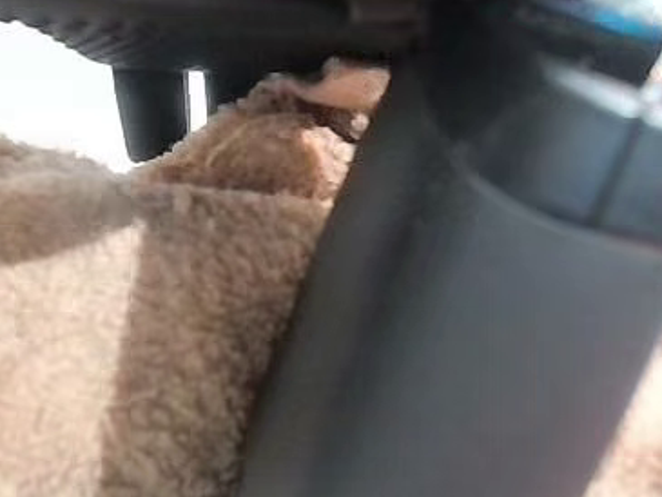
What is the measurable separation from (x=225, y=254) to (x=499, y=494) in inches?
1.74

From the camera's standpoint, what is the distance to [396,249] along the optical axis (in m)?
0.06

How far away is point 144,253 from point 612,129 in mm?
56

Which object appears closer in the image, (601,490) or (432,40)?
(432,40)

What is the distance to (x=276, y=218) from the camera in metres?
0.08

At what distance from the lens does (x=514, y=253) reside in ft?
0.19

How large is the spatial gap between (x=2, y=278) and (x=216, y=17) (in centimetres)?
4.3

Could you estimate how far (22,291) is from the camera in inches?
2.68

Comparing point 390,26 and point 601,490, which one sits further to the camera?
point 601,490

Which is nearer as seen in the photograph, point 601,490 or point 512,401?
point 512,401

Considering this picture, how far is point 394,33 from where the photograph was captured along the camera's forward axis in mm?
65

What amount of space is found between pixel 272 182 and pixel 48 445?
0.151 feet

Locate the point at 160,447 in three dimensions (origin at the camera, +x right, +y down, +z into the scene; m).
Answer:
(-0.023, 0.027, 0.074)

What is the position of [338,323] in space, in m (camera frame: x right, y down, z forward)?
(0.001, 0.009, 0.067)

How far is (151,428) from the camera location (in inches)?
2.91

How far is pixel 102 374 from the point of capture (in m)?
0.07

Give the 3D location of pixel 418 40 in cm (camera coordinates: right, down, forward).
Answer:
(1.0, -2.4, 6.3)

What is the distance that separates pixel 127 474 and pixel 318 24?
0.208ft

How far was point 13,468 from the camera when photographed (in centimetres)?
6.9

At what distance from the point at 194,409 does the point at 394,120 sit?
0.05m

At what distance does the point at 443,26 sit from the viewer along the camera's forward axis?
60 mm
